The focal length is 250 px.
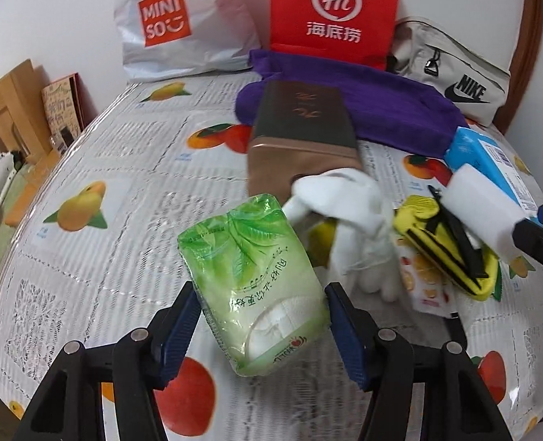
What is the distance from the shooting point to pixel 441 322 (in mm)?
143

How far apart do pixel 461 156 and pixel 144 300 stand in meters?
0.356

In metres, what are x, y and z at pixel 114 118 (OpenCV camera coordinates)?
(-0.232, -0.154, 0.287)

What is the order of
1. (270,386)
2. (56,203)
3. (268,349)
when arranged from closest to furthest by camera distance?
(268,349)
(270,386)
(56,203)

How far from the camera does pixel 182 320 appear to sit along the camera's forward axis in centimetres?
8.5

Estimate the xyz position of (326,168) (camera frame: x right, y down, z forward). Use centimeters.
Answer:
(3.8, -3.5, 16.2)

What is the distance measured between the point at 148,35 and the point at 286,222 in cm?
39.1

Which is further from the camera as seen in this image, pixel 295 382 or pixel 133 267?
pixel 133 267

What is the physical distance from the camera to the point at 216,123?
27.1cm

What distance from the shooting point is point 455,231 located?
144mm

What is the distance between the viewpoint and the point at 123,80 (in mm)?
492

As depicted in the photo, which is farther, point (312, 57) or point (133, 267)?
point (312, 57)

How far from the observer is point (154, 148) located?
0.787 ft

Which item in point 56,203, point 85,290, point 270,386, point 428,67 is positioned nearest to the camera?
point 270,386

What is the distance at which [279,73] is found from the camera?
0.902ft

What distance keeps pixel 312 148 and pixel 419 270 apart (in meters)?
0.110

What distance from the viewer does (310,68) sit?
365 mm

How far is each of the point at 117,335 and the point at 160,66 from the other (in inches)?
16.21

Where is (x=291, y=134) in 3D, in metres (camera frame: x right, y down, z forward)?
(0.014, -0.059, 0.160)

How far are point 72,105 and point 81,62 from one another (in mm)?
132

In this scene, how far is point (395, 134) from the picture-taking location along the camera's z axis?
251 mm

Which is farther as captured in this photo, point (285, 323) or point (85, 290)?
point (85, 290)

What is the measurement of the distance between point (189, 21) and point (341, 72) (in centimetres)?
27.0
